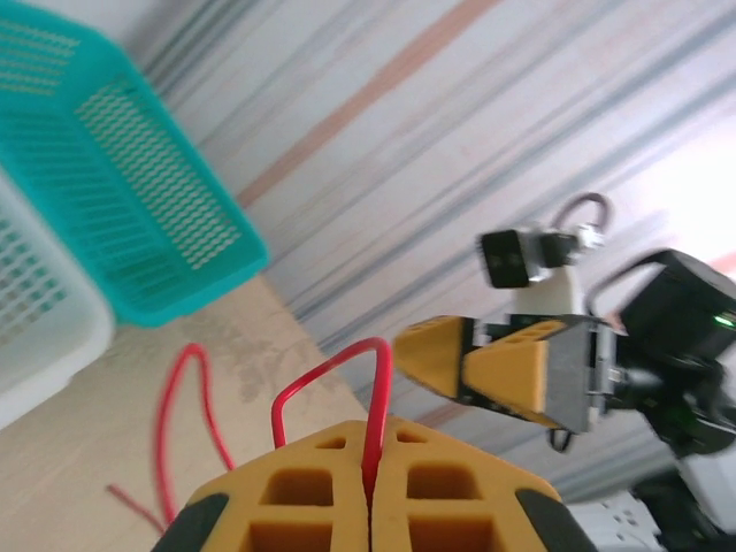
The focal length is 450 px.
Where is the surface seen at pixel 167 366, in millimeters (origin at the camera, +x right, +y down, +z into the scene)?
(-211, 100, 480)

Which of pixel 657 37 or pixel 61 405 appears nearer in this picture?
pixel 61 405

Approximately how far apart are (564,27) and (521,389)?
610 millimetres

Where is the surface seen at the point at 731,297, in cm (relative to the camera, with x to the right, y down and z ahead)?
(22.6, 1.5, 27.2)

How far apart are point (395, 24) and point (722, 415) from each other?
62.4cm

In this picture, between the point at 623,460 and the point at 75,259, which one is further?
the point at 623,460

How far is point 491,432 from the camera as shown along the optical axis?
81.7cm

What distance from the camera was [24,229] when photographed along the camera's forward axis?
0.314 meters

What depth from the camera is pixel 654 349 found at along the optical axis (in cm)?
29.9

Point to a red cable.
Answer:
(370, 437)

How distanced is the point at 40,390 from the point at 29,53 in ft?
1.359

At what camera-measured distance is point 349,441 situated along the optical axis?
8.0 centimetres

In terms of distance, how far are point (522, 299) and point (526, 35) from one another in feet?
1.646

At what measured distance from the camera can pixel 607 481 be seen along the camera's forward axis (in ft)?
2.616

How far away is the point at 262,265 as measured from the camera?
54.8cm

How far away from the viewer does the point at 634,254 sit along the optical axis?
0.690m

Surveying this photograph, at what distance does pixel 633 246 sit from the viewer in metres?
0.687

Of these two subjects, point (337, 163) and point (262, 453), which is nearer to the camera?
point (262, 453)
